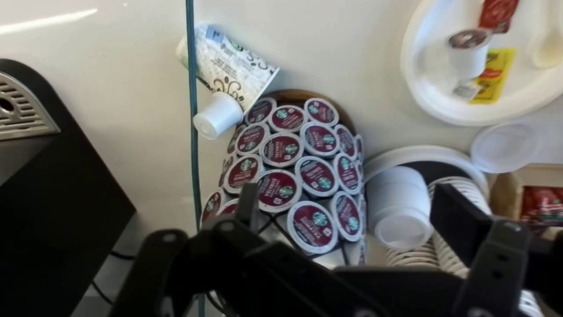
Prompt: To move the round white plate seen at (413, 70) toward the frame edge it is already nearest, should the wrist yaw right or left?
Response: left

Prompt: Which way should the camera turn, right or left, for the round white plate seen at (413, 70) to leave the frame before whatever is at the centre of the current view does?
Response: left

